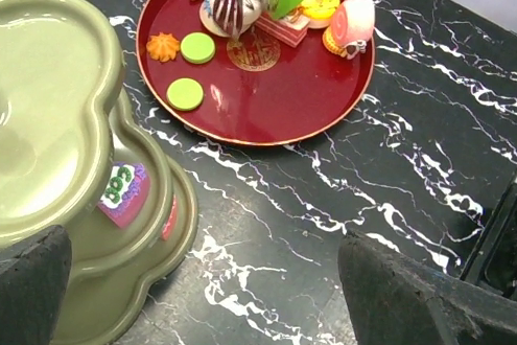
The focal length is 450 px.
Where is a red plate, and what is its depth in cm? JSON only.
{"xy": [272, 107], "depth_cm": 56.3}
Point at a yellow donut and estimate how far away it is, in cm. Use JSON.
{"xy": [321, 3], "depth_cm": 58.8}
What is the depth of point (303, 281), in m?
0.49
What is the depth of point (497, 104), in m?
0.58
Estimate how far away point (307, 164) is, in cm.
53.9
